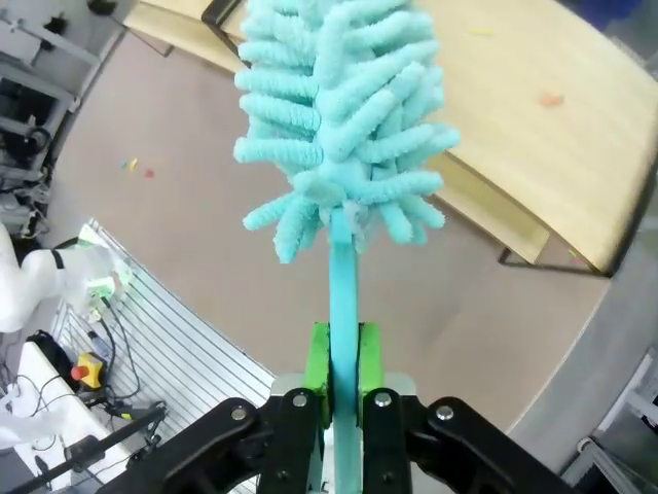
Which is nearer to the camera, would you say: the point at (284, 301) or the point at (108, 432)?
point at (284, 301)

Distance of the point at (140, 298) from the lens (mm)? Number only.
870

What's the 3D distance the point at (279, 364) to the point at (284, 301) (mm)? Number only.
118

Which one is closer up, the point at (638, 316) or the point at (446, 115)?
point at (446, 115)

Depth estimate for the point at (643, 276), please. Use mm. Number only.
1188

distance camera the point at (279, 364)
Use mm. Number only.
648

Say how far the point at (140, 298) is from the point at (108, 432). Use mm. Number only.
397

